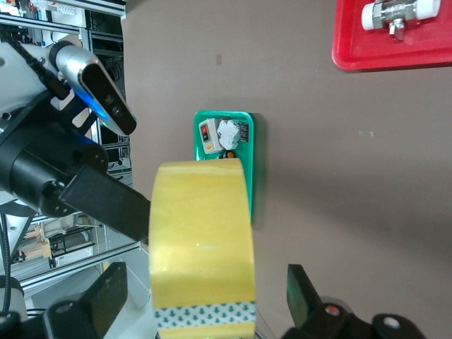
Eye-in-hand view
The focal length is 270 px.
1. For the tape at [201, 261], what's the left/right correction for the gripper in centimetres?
Roughly 0.4cm left.
